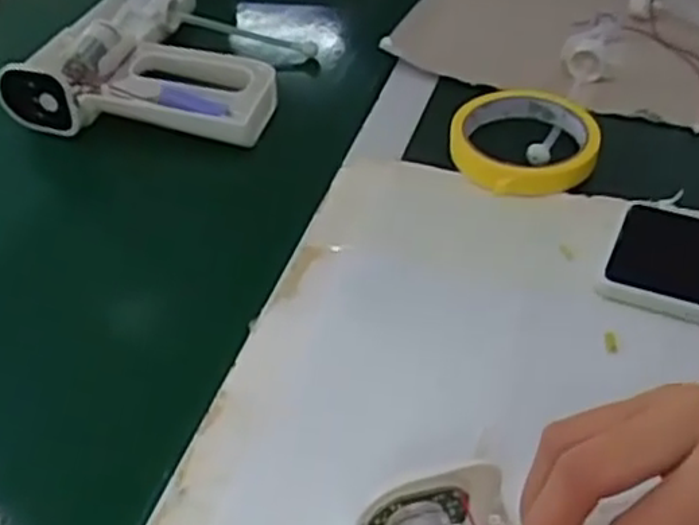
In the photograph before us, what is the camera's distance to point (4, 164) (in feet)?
2.11

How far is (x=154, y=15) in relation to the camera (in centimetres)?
71.7

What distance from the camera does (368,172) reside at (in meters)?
0.53

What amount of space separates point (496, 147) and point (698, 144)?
0.449 feet

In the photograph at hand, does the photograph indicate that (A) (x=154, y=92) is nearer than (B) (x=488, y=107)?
No

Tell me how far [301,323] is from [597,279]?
15.8 centimetres

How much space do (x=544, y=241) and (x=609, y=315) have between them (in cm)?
6.6

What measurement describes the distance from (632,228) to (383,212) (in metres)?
0.14

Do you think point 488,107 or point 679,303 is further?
point 488,107

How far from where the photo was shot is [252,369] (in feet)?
1.39

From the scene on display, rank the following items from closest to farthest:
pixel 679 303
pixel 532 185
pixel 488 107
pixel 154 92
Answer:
pixel 679 303 → pixel 532 185 → pixel 488 107 → pixel 154 92

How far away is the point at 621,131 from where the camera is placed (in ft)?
1.89

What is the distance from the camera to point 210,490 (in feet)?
1.22

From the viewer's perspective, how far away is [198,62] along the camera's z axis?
658 mm

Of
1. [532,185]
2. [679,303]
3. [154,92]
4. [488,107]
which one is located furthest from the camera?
[154,92]

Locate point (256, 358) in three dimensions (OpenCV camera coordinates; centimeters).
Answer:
(-4.5, 4.7, 42.9)

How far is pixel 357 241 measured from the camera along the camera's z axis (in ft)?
1.59

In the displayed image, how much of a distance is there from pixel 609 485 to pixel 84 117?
0.49 m

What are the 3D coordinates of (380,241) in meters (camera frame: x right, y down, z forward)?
(0.018, -0.012, 0.486)

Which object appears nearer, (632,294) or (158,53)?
(632,294)

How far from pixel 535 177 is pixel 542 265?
6.8 cm

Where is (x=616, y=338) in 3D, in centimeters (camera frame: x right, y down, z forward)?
(13.5, 3.8, 42.5)

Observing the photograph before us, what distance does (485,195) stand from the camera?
1.698 ft
